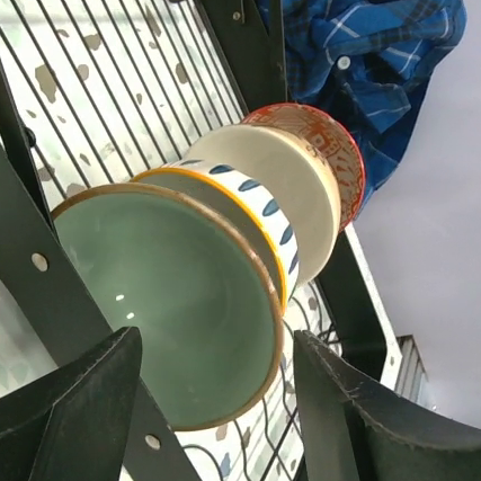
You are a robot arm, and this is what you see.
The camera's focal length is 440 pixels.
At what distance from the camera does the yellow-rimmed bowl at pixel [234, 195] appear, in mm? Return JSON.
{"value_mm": 203}

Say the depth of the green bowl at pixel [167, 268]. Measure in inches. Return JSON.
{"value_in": 7.5}

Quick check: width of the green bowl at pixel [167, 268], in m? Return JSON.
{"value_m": 0.106}

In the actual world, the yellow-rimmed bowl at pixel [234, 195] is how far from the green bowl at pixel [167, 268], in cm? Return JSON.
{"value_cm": 4.6}

